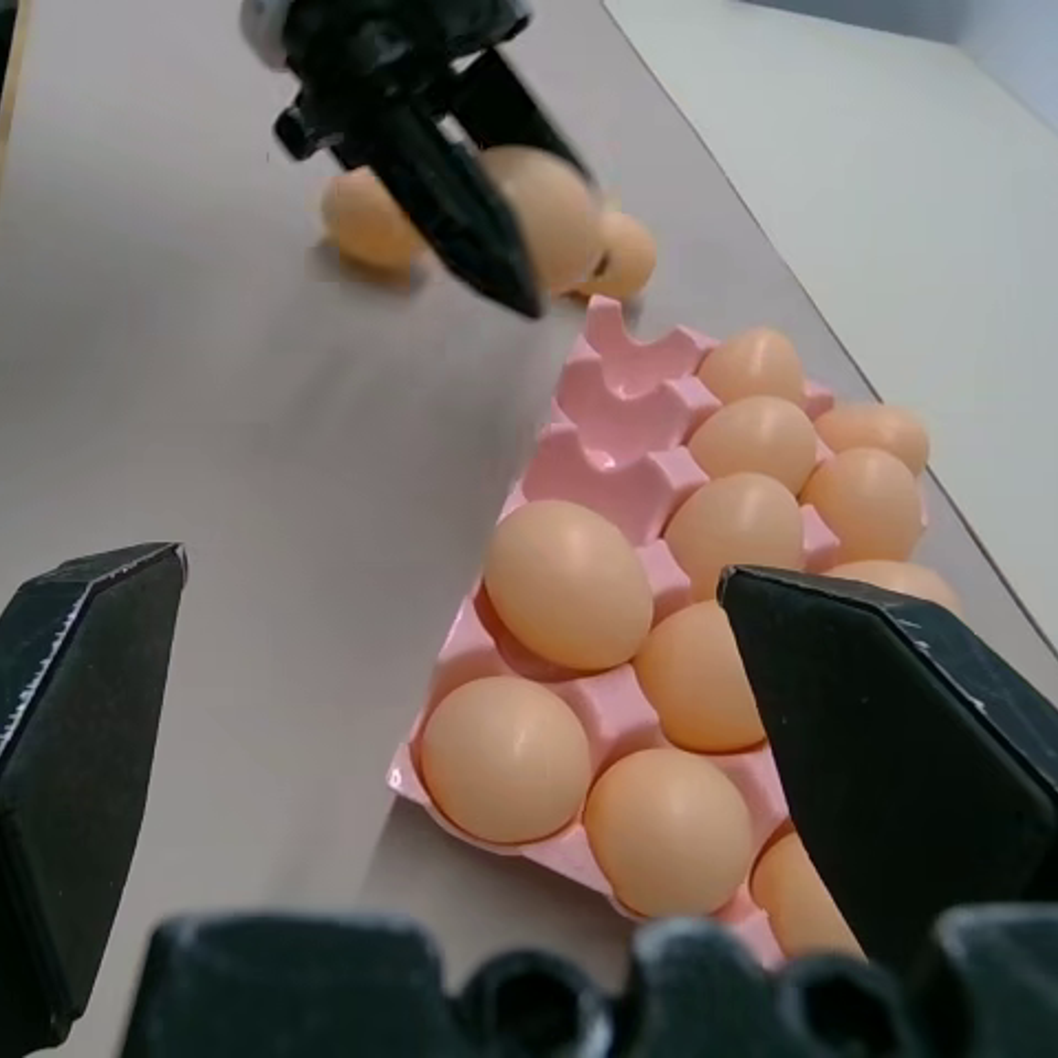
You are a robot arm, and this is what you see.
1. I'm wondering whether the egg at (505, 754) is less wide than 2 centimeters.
no
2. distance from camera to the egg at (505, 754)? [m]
It's about 0.198 meters away.
